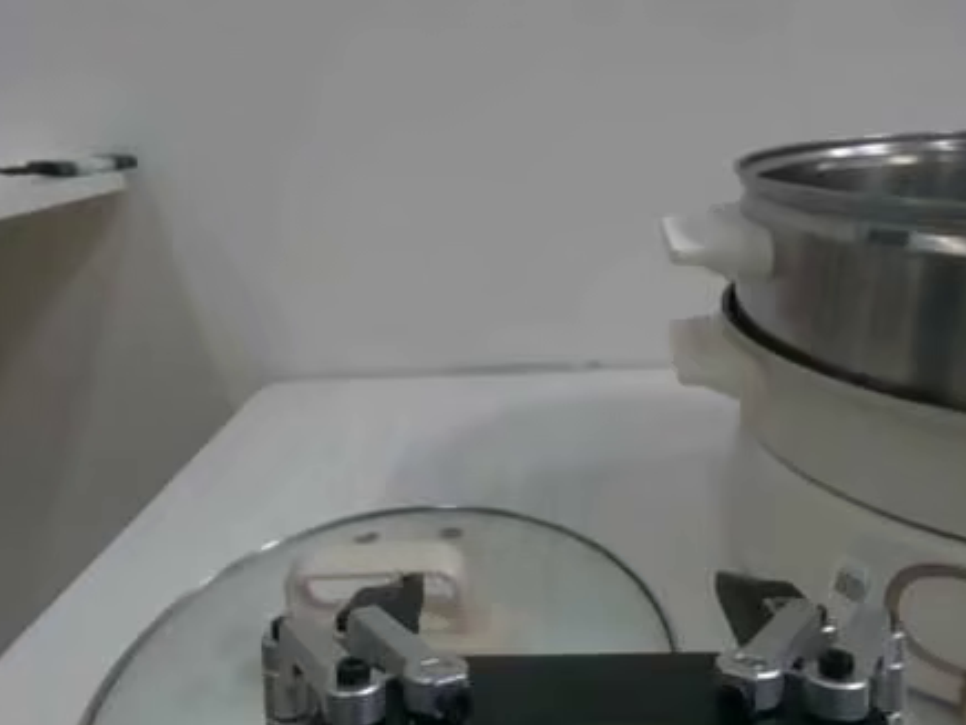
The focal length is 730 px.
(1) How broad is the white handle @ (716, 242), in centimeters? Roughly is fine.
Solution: 4
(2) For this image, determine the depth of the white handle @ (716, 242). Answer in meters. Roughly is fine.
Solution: 0.33
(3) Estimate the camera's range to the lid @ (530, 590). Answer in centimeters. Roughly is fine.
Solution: 41
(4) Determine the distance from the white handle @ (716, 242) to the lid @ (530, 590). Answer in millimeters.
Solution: 212
